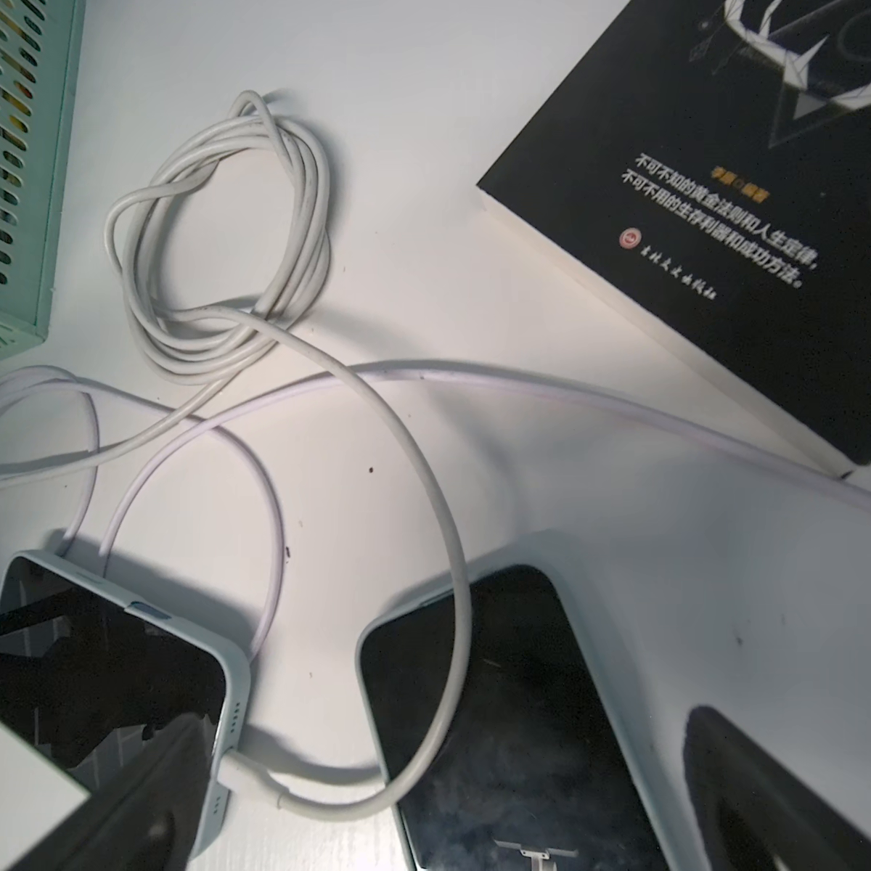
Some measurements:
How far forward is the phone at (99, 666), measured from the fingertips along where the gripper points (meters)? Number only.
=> 0.079
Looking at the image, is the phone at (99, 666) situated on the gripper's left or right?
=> left
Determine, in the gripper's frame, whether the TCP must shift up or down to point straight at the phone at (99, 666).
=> down
